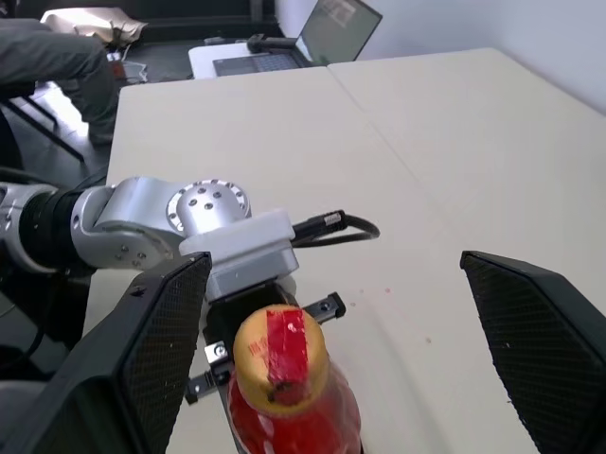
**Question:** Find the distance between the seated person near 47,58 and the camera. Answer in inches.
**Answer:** 50.9

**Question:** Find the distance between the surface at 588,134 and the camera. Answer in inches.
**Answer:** 22.7

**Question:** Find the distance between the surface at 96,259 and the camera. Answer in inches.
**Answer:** 9.9

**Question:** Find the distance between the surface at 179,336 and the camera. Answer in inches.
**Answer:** 3.2

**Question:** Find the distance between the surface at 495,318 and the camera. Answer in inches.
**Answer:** 3.5

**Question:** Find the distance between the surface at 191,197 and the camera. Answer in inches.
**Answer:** 9.3

